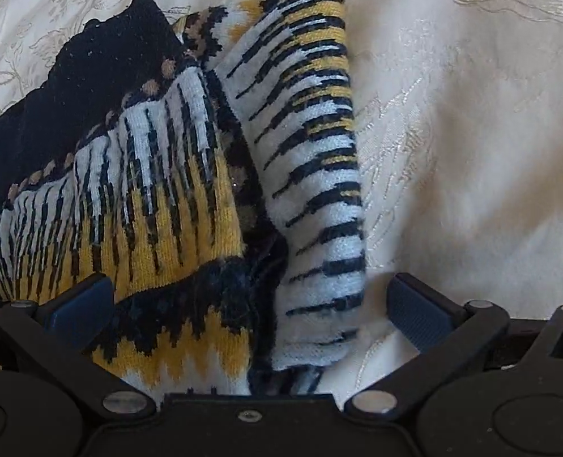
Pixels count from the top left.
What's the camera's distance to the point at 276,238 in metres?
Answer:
0.139
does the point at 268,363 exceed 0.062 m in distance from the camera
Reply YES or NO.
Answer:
YES.
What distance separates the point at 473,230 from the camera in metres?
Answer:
0.115
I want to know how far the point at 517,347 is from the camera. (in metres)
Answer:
0.081
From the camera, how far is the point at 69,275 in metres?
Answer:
0.168
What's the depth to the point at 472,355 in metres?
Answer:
0.072
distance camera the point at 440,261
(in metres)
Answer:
0.120
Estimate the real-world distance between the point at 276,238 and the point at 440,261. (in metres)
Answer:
0.053
